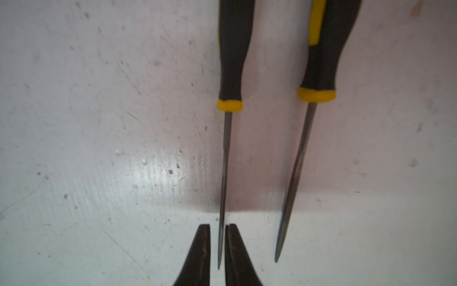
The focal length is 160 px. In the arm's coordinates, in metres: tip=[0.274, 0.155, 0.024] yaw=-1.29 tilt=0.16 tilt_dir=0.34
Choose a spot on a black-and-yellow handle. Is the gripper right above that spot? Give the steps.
Black-and-yellow handle: pixel (235, 10)
Where the gripper would land: (222, 214)
Error right in the image ≈ 0.004 m
Error up in the image ≈ 0.104 m
Image right, in the arm's axes = (cos(yaw), sin(yaw)) = (cos(-1.29), sin(-1.29)) = (0.277, -0.961)
Image up, in the arm's axes = (-sin(yaw), cos(yaw)) = (0.961, 0.277)
Move = error right × image right + error up × image up = 0.004 × (0.277, -0.961) + 0.104 × (0.961, 0.277) = (0.101, 0.025) m
Target = tip + move = (0.274, 0.155) + (0.101, 0.025) = (0.375, 0.180) m
Distance to move = √(0.101² + 0.025²) = 0.104 m
Lined up (within 0.02 m)? 0.104 ≥ 0.02, so no
